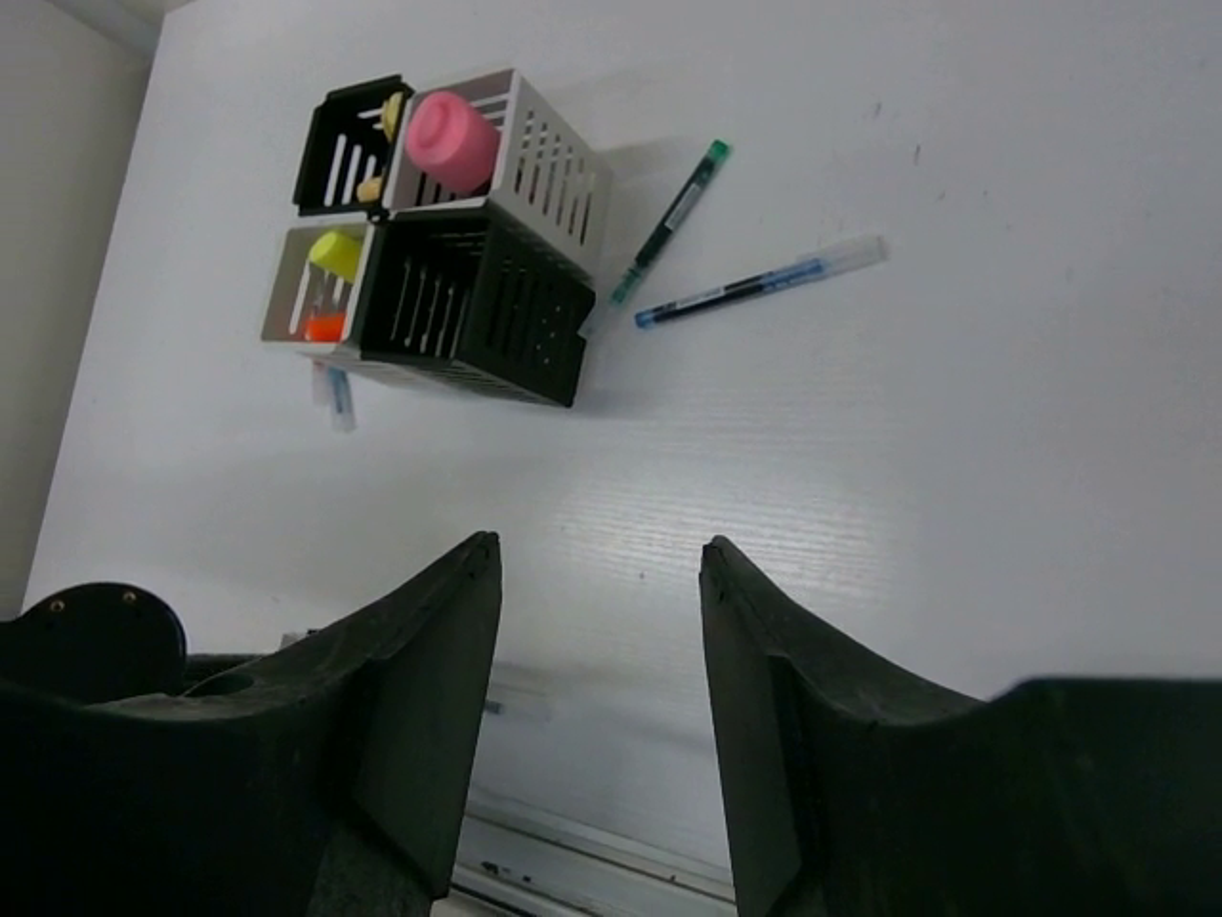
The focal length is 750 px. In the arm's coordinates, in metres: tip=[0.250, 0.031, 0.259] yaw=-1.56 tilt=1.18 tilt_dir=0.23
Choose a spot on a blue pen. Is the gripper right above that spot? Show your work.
Blue pen: at (850, 256)
Going straight down, the gripper lands at: (868, 607)
Gap right in the picture ≈ 0.007 m, ignoring height (the point only appears left of the landing spot because of the viewpoint)
Gap up in the picture ≈ 0.181 m
Picture right, in the arm's axes = (cos(yaw), sin(yaw)) = (cos(-1.56), sin(-1.56)) = (0.011, -1.000)
Picture up, in the arm's axes = (-sin(yaw), cos(yaw)) = (1.000, 0.011)
Move = gap right × picture right + gap up × picture up = 0.007 × (0.011, -1.000) + 0.181 × (1.000, 0.011) = (0.181, -0.005) m
New position = tip + move = (0.250, 0.031) + (0.181, -0.005) = (0.431, 0.026) m
Distance to move = √(0.181² + (-0.005)²) = 0.181 m
Lined up (within 0.02 m)? 0.181 ≥ 0.02, so no
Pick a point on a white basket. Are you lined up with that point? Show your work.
White basket: at (548, 180)
Going straight down, the gripper lands at: (868, 607)
Gap right in the picture ≈ -0.144 m
Gap up in the picture ≈ 0.240 m
Picture right, in the arm's axes = (cos(yaw), sin(yaw)) = (cos(-1.56), sin(-1.56)) = (0.011, -1.000)
Picture up, in the arm's axes = (-sin(yaw), cos(yaw)) = (1.000, 0.011)
Move = gap right × picture right + gap up × picture up = -0.144 × (0.011, -1.000) + 0.240 × (1.000, 0.011) = (0.238, 0.147) m
New position = tip + move = (0.250, 0.031) + (0.238, 0.147) = (0.488, 0.178) m
Distance to move = √(0.238² + 0.147²) = 0.280 m
Lined up (within 0.02 m)? 0.280 ≥ 0.02, so no
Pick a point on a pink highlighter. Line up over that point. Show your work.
Pink highlighter: at (451, 142)
Going straight down, the gripper lands at: (868, 607)
Gap right in the picture ≈ -0.160 m
Gap up in the picture ≈ 0.230 m
Picture right, in the arm's axes = (cos(yaw), sin(yaw)) = (cos(-1.56), sin(-1.56)) = (0.011, -1.000)
Picture up, in the arm's axes = (-sin(yaw), cos(yaw)) = (1.000, 0.011)
Move = gap right × picture right + gap up × picture up = -0.160 × (0.011, -1.000) + 0.230 × (1.000, 0.011) = (0.228, 0.163) m
New position = tip + move = (0.250, 0.031) + (0.228, 0.163) = (0.478, 0.194) m
Distance to move = √(0.228² + 0.163²) = 0.280 m
Lined up already (within 0.02 m)? 0.280 ≥ 0.02, so no
